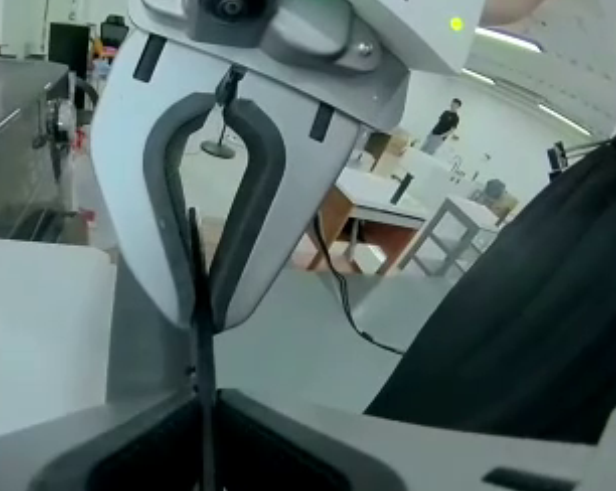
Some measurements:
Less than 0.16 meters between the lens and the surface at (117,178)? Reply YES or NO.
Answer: YES
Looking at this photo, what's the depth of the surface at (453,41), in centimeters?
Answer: Roughly 11.2 centimeters from the viewpoint.
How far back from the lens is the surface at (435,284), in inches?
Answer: 87.3 inches or so.
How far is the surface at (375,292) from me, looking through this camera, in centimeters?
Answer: The depth is 179.4 centimeters.
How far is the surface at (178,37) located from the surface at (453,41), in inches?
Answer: They're about 4.3 inches apart.
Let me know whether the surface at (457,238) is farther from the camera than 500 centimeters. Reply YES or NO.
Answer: NO
